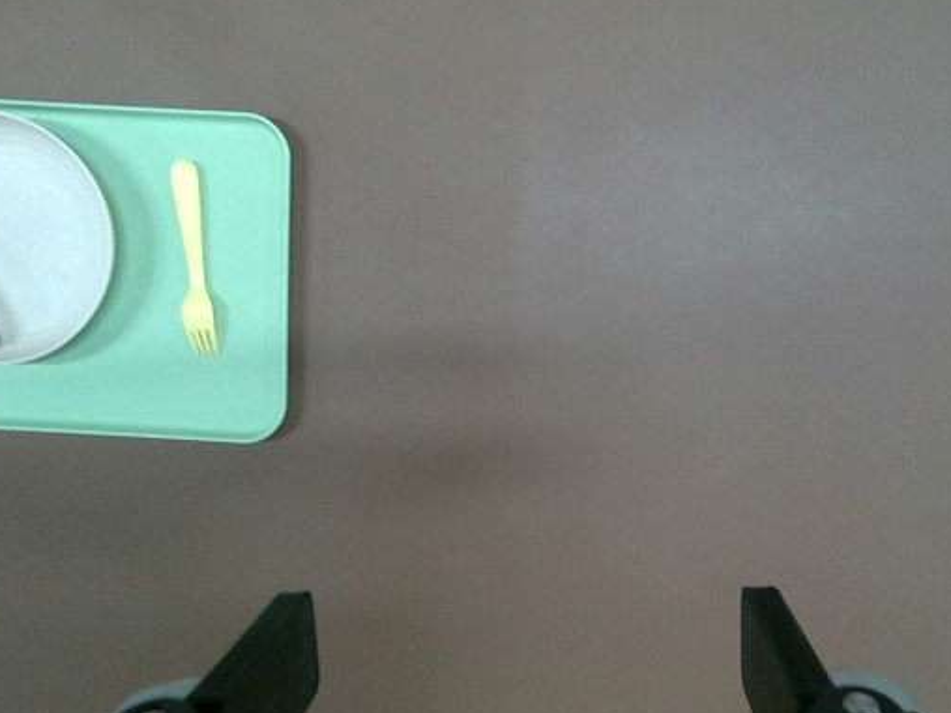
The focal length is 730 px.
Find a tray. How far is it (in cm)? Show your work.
Pixel: (130, 377)
Opposite edges: (128, 435), (133, 109)
Apparent size = √((133 − 128)² + (435 − 109)²) = 326 px
Actual size ≈ 26.6 cm
Distance = focal length × actual size / apparent size = 730 × 26.6 / 326 = 59.6 cm
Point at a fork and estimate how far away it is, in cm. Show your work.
Pixel: (184, 174)
Opposite edges: (180, 162), (203, 355)
Apparent size = √((203 − 180)² + (355 − 162)²) = 194 px
Actual size ≈ 15.6 cm
Distance = focal length × actual size / apparent size = 730 × 15.6 / 194 = 58.7 cm
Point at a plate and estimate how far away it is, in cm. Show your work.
Pixel: (42, 218)
Opposite edges: (43, 130), (43, 356)
Apparent size = 356 − 130 = 226 px
Actual size ≈ 18.1 cm
Distance = focal length × actual size / apparent size = 730 × 18.1 / 226 = 58.5 cm
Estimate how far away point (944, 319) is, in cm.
58.2
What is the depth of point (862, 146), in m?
0.57
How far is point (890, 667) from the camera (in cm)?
61.4
